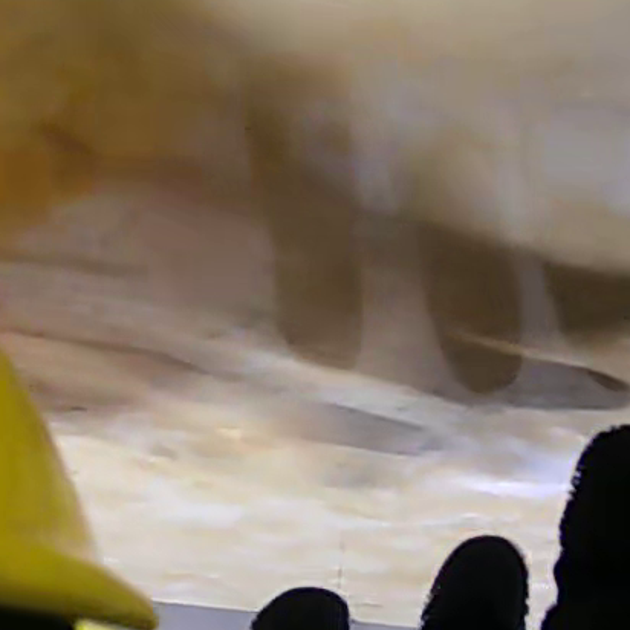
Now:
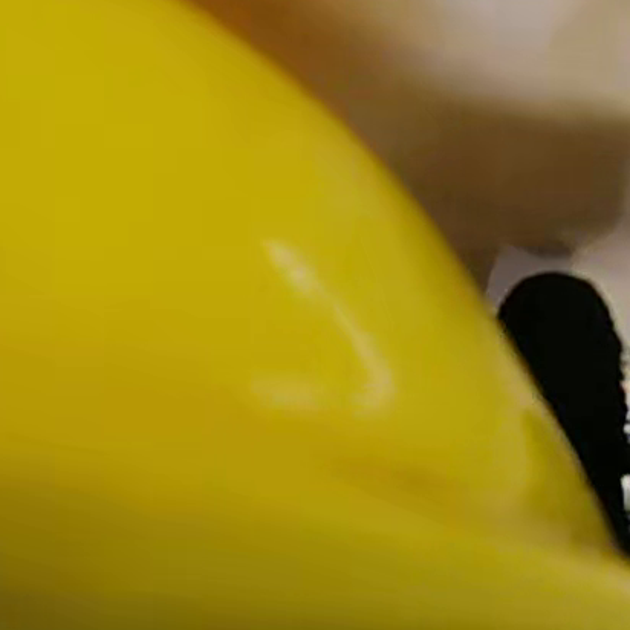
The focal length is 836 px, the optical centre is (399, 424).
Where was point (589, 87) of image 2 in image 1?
[433, 221]
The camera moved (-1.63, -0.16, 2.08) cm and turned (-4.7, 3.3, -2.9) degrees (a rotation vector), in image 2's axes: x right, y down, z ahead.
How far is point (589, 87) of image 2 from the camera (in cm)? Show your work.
Same point in image 1: (433, 221)
Lens distortion: small
Corrected for the turn = (433, 221) rotated by (4.7, -3.3, 2.9) degrees = (397, 148)
Disparity in x = 397 − 589 = -192 px
Pixels from centre = 397 − 399 = -2 px
Depth = (focal length × move right − pixels from centre × move ahead) ÷ disparity = (836 × (-1.63) − (-2) × 2.08) ÷ (-192) = (-1362.68 − (-4.16)) ÷ (-192) = -1358.52 ÷ (-192) = 7.1 cm
